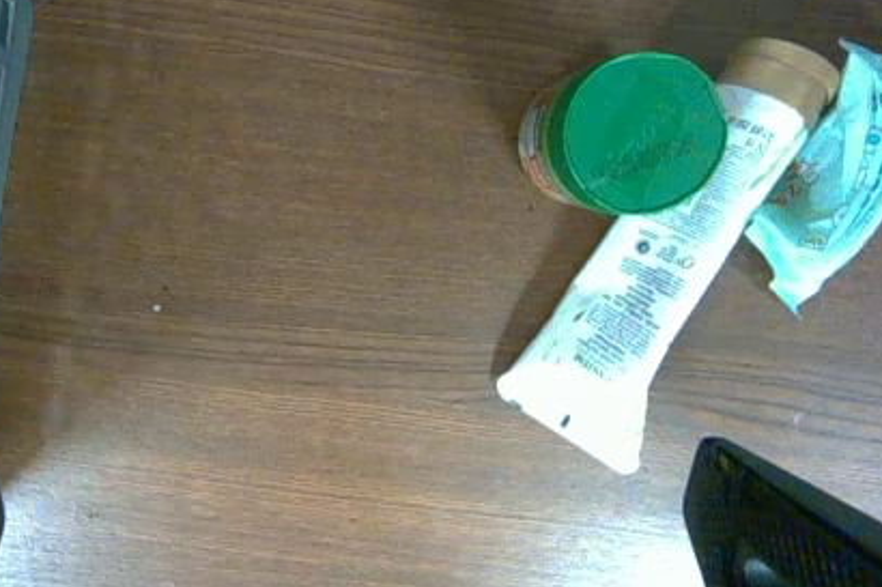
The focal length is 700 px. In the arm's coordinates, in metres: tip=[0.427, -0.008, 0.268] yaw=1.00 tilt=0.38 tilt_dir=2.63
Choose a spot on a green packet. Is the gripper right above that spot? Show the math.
Green packet: pixel (816, 220)
Going straight down, the gripper lands at: (360, 261)
Offset right in the picture ≈ 0.213 m
Offset up in the picture ≈ 0.026 m
Picture right, in the arm's axes = (cos(yaw), sin(yaw)) = (cos(1.00), sin(1.00)) = (0.540, 0.841)
Picture up, in the arm's axes = (-sin(yaw), cos(yaw)) = (-0.841, 0.540)
Move = offset right × picture right + offset up × picture up = 0.213 × (0.540, 0.841) + 0.026 × (-0.841, 0.540) = (0.093, 0.193) m
New position = tip + move = (0.427, -0.008) + (0.093, 0.193) = (0.520, 0.185) m
Distance to move = √(0.093² + 0.193²) = 0.214 m
Lined up (within 0.02 m)? 0.214 ≥ 0.02, so no
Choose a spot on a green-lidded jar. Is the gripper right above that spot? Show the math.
Green-lidded jar: pixel (627, 130)
Going straight down, the gripper lands at: (360, 261)
Offset right in the picture ≈ 0.106 m
Offset up in the picture ≈ 0.063 m
Picture right, in the arm's axes = (cos(yaw), sin(yaw)) = (cos(1.00), sin(1.00)) = (0.540, 0.841)
Picture up, in the arm's axes = (-sin(yaw), cos(yaw)) = (-0.841, 0.540)
Move = offset right × picture right + offset up × picture up = 0.106 × (0.540, 0.841) + 0.063 × (-0.841, 0.540) = (0.004, 0.123) m
New position = tip + move = (0.427, -0.008) + (0.004, 0.123) = (0.431, 0.115) m
Distance to move = √(0.004² + 0.123²) = 0.123 m
Lined up (within 0.02 m)? 0.123 ≥ 0.02, so no
